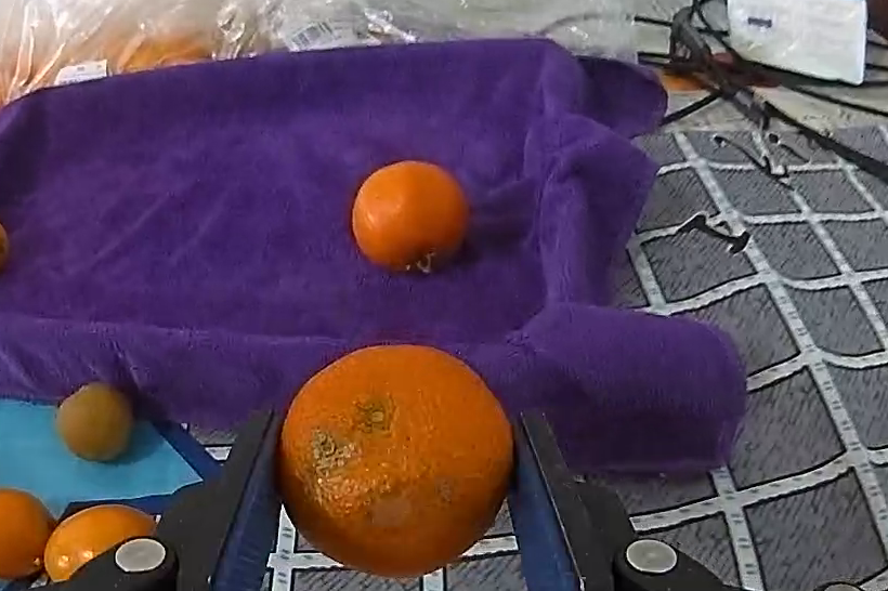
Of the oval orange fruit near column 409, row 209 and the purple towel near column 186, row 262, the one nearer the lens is the oval orange fruit.
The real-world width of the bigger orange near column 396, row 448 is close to 3.8 cm.
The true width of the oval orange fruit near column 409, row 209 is 4.2 cm.
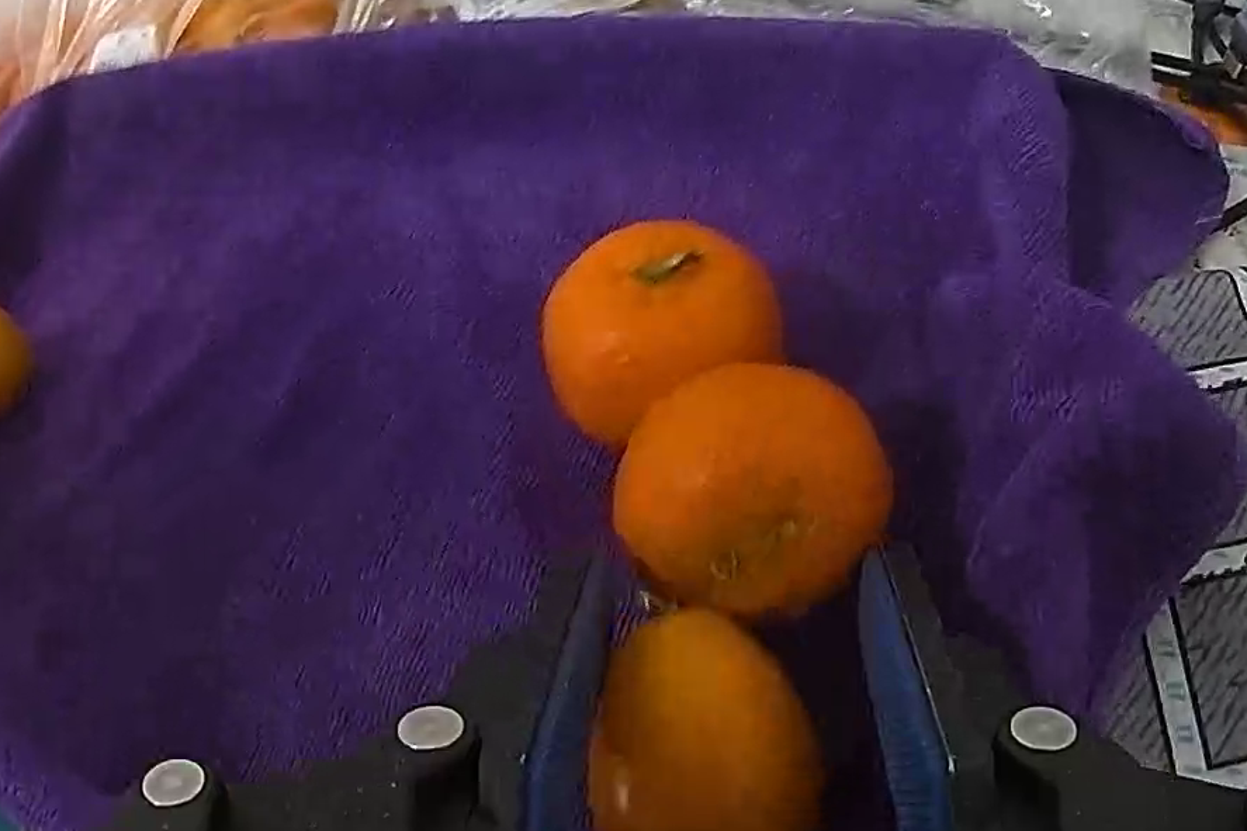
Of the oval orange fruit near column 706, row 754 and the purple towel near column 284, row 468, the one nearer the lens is the oval orange fruit.
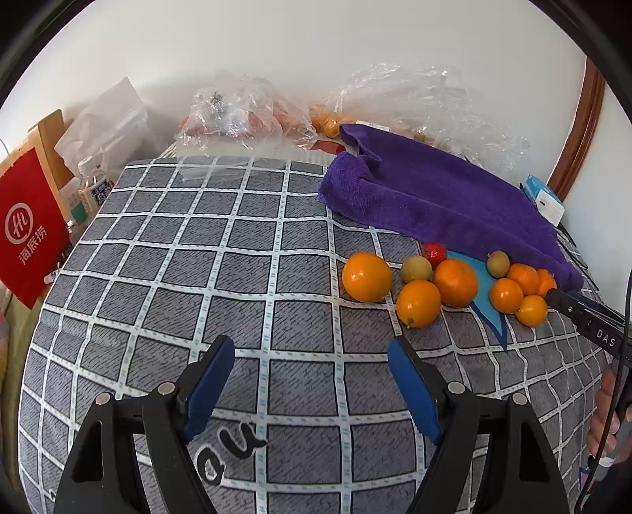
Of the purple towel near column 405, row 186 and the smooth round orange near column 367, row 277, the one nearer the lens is the smooth round orange.
